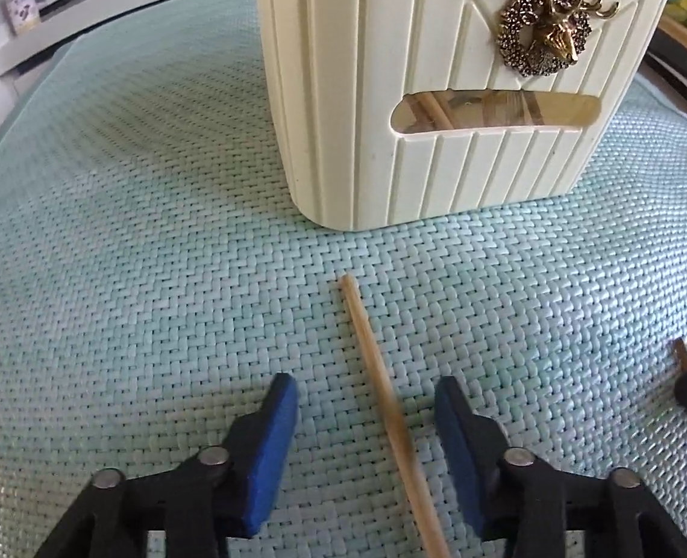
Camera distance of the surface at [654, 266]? roughly 15 centimeters
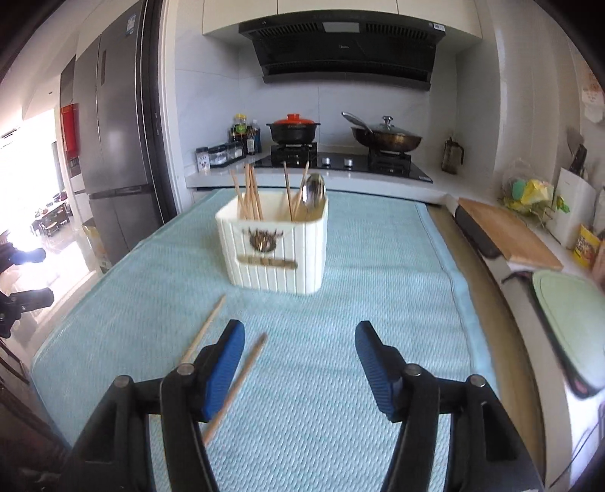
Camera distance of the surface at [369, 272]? roughly 40 centimeters
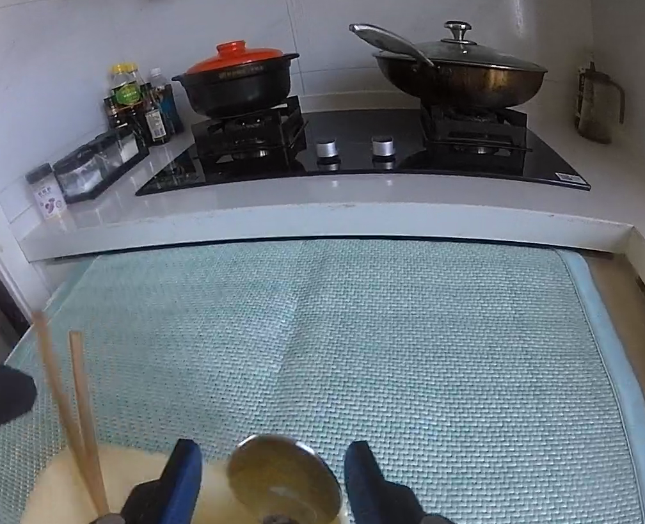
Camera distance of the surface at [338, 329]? roughly 39 centimeters
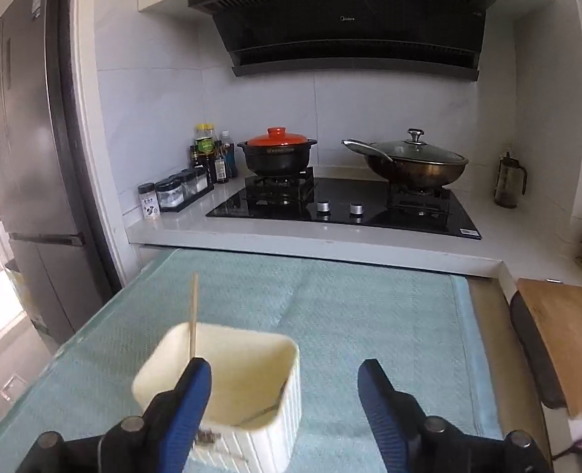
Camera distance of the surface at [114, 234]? roughly 82 centimeters
